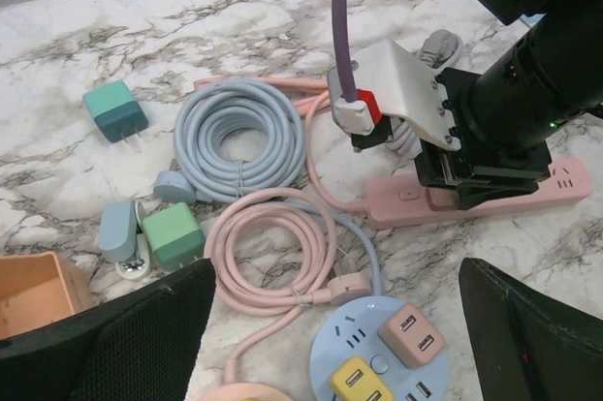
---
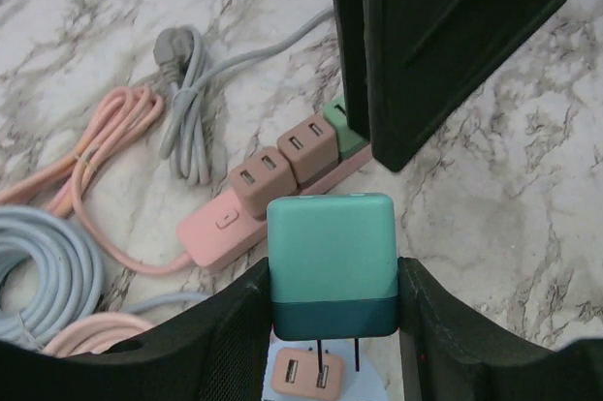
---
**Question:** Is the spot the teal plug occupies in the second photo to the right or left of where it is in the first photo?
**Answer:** right

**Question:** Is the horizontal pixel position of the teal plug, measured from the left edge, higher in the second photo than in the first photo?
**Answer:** yes

